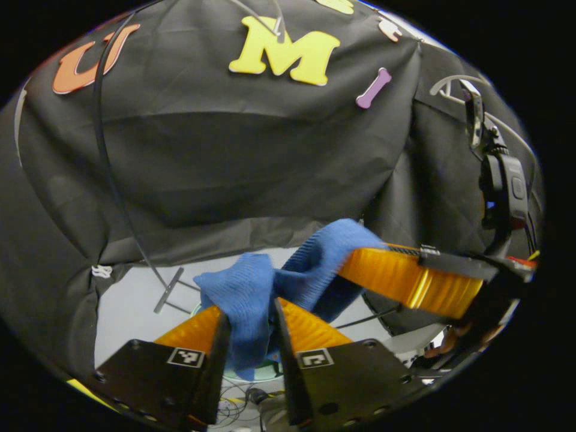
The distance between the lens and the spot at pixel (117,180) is 42.2 centimeters.
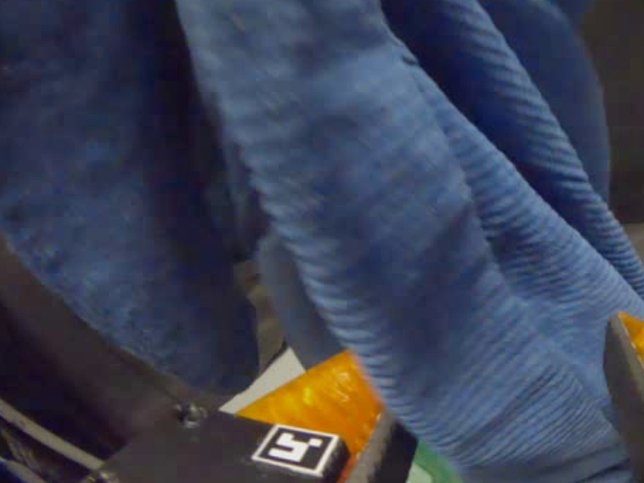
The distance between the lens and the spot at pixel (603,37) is 58.9 centimeters.
